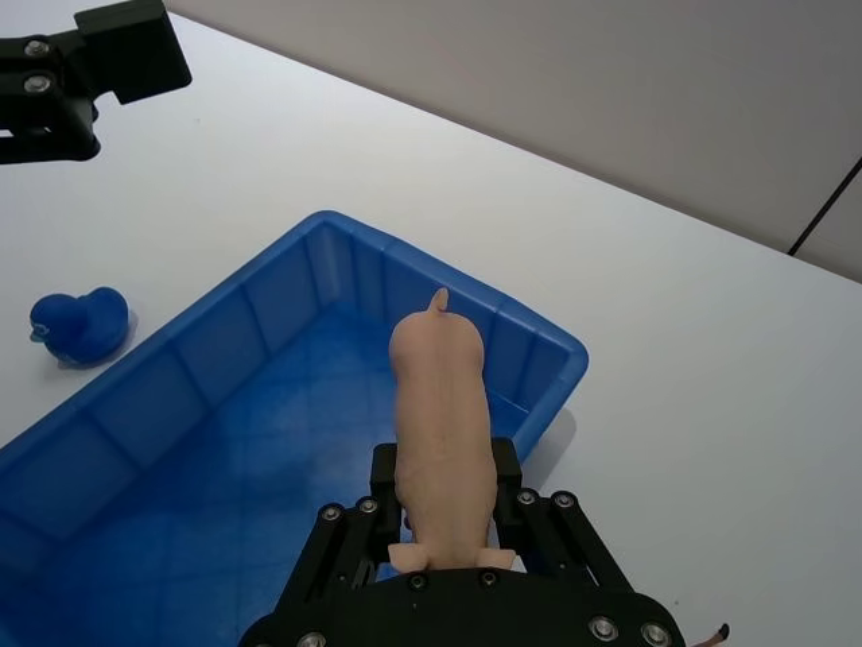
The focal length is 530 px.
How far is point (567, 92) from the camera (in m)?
0.445
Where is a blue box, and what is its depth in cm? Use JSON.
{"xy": [204, 356], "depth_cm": 28.0}
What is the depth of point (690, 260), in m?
0.405
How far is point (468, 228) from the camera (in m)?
0.421
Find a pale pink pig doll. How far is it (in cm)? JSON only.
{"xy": [443, 396], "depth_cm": 15.6}
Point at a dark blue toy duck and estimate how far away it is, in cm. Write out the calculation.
Location: (80, 325)
Endpoints: (76, 297), (86, 367)
Apparent size = √((86 - 76)² + (367 - 297)²) = 71 px
Real size ≈ 4.5 cm
Distance = focal length × real size / apparent size = 530 × 4.5 / 71 = 33.6 cm
